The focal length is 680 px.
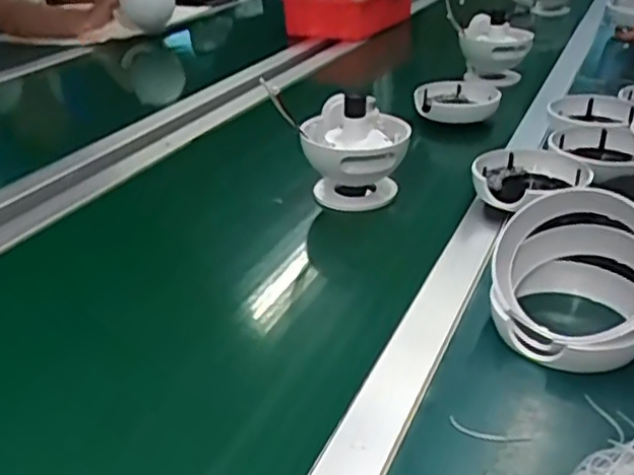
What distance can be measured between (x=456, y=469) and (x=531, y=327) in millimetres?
148

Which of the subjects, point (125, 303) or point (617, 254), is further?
point (125, 303)

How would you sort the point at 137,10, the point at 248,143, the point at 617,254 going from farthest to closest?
the point at 137,10, the point at 248,143, the point at 617,254

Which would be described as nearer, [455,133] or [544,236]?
[544,236]

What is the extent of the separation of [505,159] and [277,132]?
0.809 feet

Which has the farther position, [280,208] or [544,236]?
[280,208]

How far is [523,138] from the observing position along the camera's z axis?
37.55 inches

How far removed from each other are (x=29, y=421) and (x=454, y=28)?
0.869 meters

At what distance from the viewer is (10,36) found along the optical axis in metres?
1.704

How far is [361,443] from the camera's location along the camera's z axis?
1.401 ft

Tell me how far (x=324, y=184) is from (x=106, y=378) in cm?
37.6

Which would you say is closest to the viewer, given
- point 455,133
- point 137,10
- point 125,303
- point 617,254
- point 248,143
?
point 617,254

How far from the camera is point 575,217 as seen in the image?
53.4 centimetres

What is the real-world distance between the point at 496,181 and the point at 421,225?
0.098 metres

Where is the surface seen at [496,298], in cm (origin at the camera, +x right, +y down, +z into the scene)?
(13.5, 4.6, 51.2)

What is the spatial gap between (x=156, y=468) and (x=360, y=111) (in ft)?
1.739

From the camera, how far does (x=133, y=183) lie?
77.3cm

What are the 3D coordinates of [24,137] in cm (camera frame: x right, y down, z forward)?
(-80.2, -27.5, 186.8)

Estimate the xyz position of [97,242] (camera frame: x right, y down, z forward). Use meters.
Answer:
(-0.262, 0.005, 0.810)

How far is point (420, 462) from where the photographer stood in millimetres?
416

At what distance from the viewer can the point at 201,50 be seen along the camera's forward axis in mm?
2136

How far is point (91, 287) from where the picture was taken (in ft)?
2.725

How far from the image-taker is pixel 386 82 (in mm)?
1714
